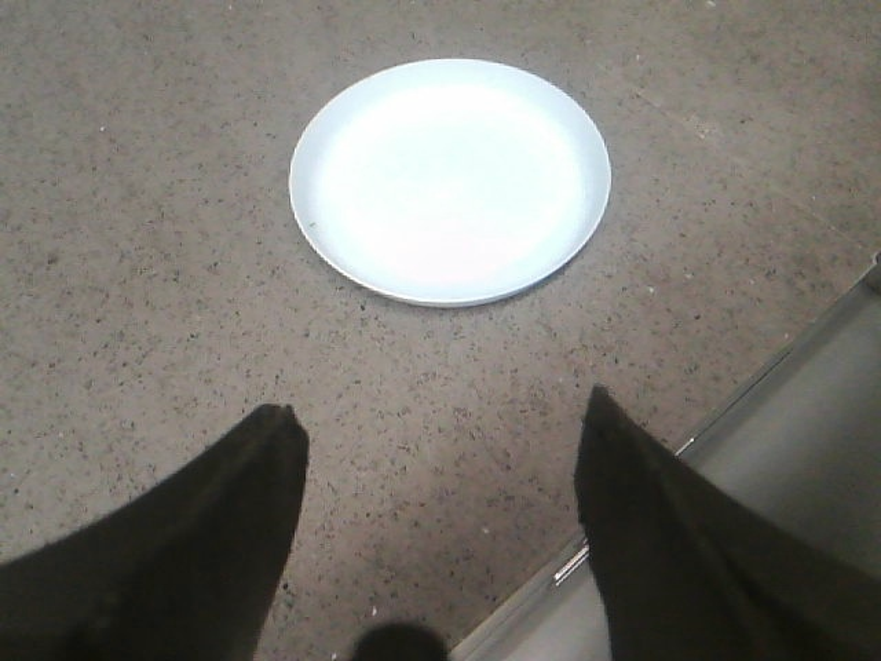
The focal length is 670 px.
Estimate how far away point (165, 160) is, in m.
0.428
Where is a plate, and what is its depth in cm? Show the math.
Location: (450, 179)
Opposite edges: (289, 183), (610, 183)
Size in pixels = 610 − 289 = 321 px
Real size ≈ 18.3 cm
Depth = focal length × real size ÷ size in pixels = 670 × 18.3 ÷ 321 = 38.2 cm
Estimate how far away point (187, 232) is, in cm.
39.7
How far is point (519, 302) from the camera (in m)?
0.362
